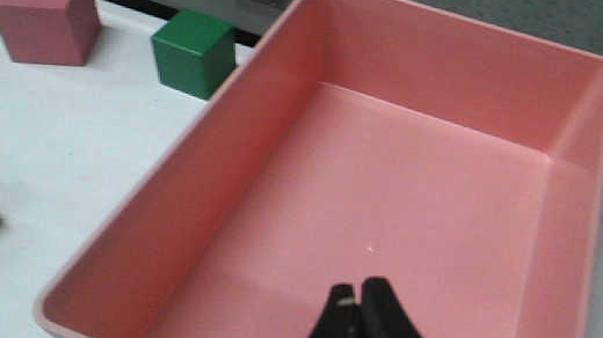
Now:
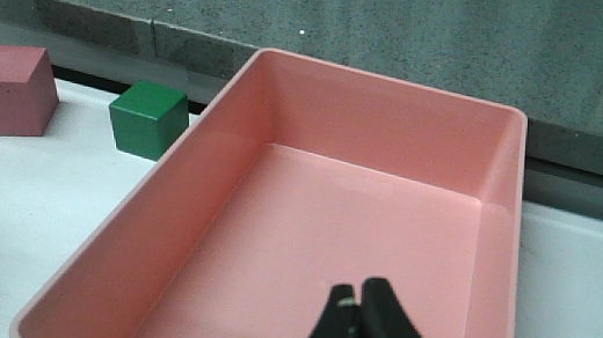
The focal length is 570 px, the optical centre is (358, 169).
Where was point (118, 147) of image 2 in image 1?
[162, 81]
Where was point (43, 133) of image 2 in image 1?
[84, 62]
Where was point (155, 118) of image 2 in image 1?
[200, 53]
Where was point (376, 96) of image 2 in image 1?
[443, 36]
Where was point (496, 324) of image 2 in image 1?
[568, 321]
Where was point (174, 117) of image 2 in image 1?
[220, 52]
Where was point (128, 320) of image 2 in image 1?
[165, 278]
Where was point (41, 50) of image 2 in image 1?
out of view
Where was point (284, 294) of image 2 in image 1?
[331, 256]
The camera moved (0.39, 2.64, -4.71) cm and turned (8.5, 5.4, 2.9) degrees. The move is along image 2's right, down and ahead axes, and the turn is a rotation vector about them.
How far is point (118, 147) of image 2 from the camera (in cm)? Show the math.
Same point in image 1: (162, 81)
Lens distortion: small
Corrected for the turn = (162, 81) rotated by (-8.5, -5.4, -2.9) degrees = (100, 176)
Shift in y = 176 - 147 = 29 px
Pixels from centre = 176 - 169 = 7 px
Depth = (focal length × move down - pixels from centre × move ahead) / shift = (570 × 2.64 - 7 × (-4.71)) / 29 = (1504.8 - (-32.97)) / 29 = 1537.77 / 29 = 53.0 cm
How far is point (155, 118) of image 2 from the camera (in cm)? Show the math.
Same point in image 1: (200, 53)
Lens distortion: small
Corrected for the turn = (200, 53) rotated by (-8.5, -5.4, -2.9) degrees = (140, 146)
Shift in y = 146 - 118 = 28 px
Pixels from centre = 146 - 169 = -23 px
Depth = (focal length × move down - pixels from centre × move ahead) / shift = (570 × 2.64 - (-23) × (-4.71)) / 28 = (1504.8 - 108.33) / 28 = 1396.47 / 28 = 49.9 cm
